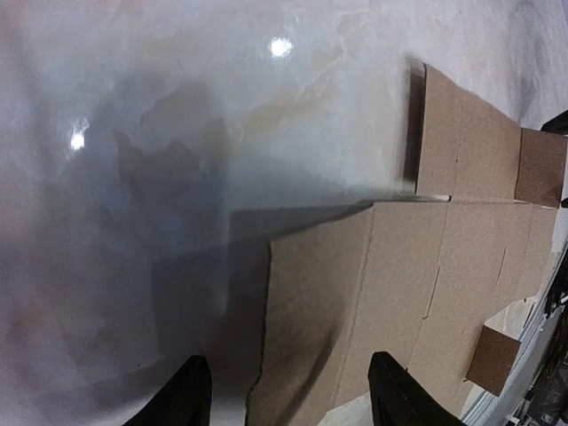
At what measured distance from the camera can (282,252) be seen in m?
0.102

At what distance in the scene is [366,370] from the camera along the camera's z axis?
0.140 metres

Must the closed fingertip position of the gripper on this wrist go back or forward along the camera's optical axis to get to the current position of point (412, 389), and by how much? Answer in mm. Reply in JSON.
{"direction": "back", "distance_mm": 27}

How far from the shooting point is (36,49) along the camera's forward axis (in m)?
0.055

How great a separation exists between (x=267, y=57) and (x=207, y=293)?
0.075 meters

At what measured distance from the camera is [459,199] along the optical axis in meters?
0.150

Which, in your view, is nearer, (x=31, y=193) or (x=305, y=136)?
(x=31, y=193)

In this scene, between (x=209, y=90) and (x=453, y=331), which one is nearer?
(x=209, y=90)

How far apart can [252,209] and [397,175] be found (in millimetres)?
65

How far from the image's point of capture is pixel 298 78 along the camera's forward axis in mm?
94

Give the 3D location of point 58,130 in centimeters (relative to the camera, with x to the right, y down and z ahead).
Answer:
(-5.8, -2.1, 6.3)

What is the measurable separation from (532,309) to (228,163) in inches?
18.32

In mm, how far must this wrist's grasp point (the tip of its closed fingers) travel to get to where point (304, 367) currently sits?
27

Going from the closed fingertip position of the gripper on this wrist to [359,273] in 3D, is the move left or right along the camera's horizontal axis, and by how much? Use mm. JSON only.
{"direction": "right", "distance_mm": 29}

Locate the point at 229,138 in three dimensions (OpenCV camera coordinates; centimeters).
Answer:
(-1.6, -2.1, 8.7)

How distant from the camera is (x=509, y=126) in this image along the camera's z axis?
0.564 ft

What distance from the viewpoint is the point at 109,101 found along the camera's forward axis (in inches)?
2.70

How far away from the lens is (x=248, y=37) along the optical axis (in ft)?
0.272

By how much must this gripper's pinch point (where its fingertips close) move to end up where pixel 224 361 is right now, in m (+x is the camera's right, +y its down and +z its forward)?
(-0.022, 0.001, 0.006)

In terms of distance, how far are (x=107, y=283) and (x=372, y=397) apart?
0.090 m

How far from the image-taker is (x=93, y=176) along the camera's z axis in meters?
0.070

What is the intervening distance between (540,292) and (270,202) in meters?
0.459

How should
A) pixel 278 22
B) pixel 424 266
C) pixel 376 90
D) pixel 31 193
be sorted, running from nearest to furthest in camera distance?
pixel 31 193, pixel 278 22, pixel 376 90, pixel 424 266

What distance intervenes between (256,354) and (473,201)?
14.3 cm

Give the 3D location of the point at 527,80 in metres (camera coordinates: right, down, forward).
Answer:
(0.207, -0.114, 0.194)

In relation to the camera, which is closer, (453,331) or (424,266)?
(424,266)

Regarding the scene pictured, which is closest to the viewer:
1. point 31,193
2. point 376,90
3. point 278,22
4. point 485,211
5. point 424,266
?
point 31,193
